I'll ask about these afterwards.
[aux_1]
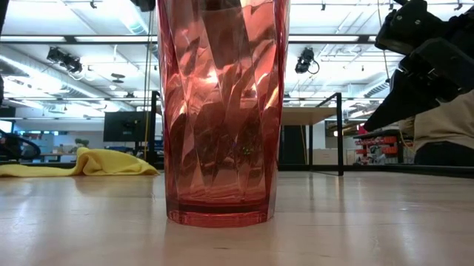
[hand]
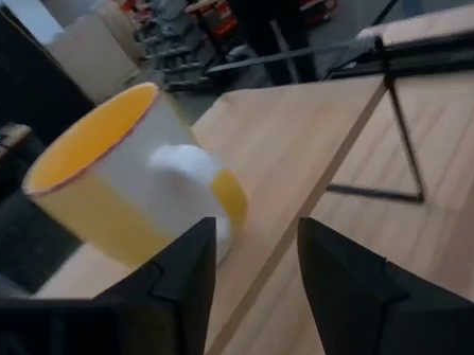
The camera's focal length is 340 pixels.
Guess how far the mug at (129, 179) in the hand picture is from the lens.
Around 0.16 m.

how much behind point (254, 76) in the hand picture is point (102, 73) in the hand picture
Estimated 0.48 m.

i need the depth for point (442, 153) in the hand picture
I'd say 0.39 m.

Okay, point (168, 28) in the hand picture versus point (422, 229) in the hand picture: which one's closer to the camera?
Point (422, 229) in the hand picture is nearer.

